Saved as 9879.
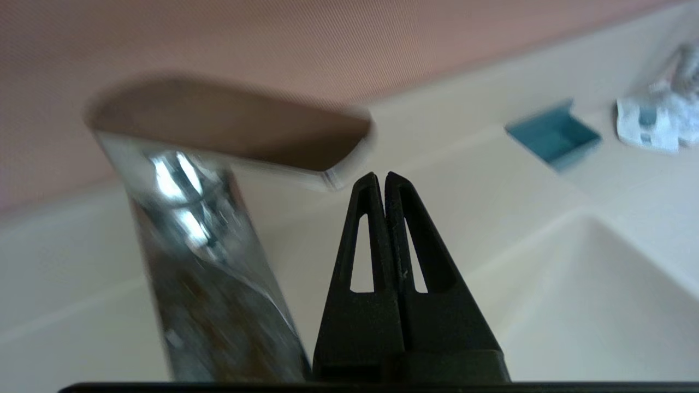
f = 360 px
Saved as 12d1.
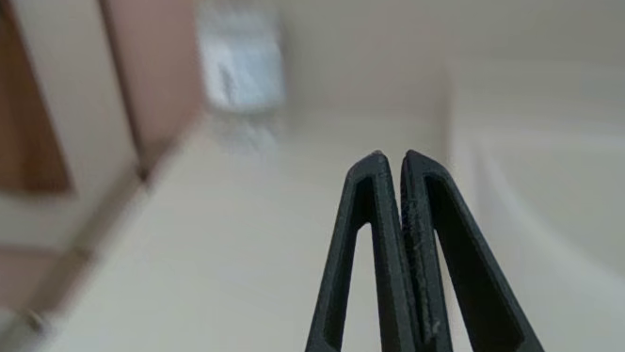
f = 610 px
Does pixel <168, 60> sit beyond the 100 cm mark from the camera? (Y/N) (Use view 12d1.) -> N.
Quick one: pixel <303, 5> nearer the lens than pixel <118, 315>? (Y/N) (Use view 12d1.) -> N.
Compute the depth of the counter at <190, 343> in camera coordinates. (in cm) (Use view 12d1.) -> 35.7
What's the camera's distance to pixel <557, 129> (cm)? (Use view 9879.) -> 41.6
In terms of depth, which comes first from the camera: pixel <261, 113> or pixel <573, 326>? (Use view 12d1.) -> pixel <573, 326>
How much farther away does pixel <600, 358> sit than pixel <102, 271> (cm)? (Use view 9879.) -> 4.8
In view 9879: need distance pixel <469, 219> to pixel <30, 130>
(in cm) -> 29.9
